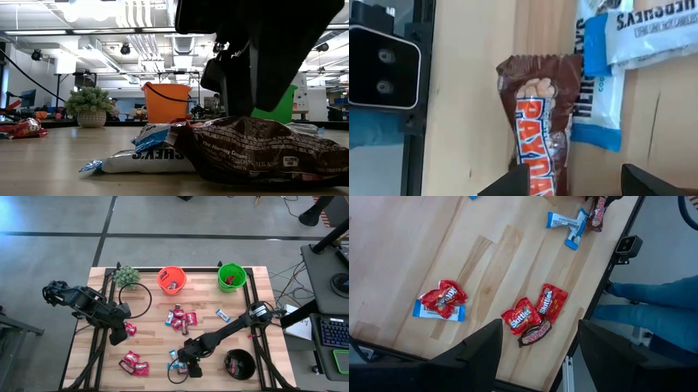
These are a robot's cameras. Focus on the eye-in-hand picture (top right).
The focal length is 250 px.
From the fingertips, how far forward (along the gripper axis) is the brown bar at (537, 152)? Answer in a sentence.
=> Moving straight along its axis, the tool tip reaches the level of the brown bar at (537, 152) after 0.014 meters.
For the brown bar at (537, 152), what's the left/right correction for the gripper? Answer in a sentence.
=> In the left-right direction, the brown bar at (537, 152) is displaced from the claw by 0.021 meters to the left.
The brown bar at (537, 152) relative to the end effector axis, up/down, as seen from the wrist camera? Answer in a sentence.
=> The TCP, moving up or down in the tool frame to center on the brown bar at (537, 152), needs to go 0.006 meters up.
